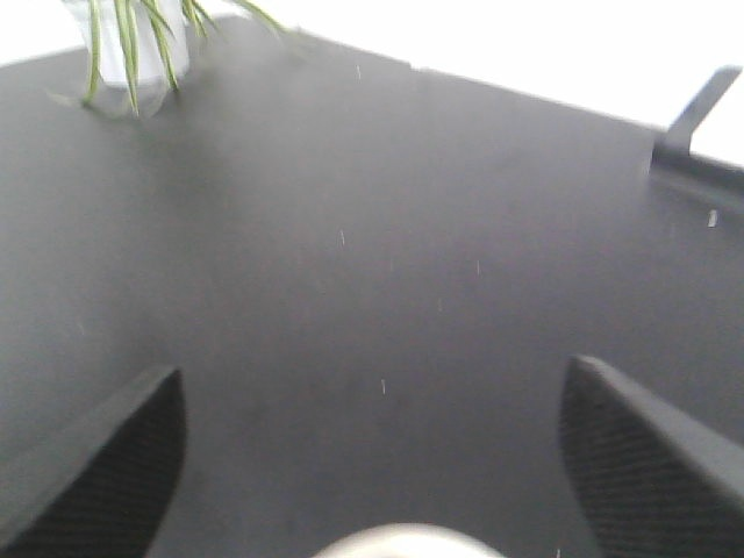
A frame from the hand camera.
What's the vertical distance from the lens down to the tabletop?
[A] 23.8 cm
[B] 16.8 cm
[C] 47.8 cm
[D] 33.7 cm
A
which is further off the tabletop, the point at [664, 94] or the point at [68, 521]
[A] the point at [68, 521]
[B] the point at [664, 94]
A
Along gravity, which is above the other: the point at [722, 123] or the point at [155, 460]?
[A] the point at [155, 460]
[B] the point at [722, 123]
A
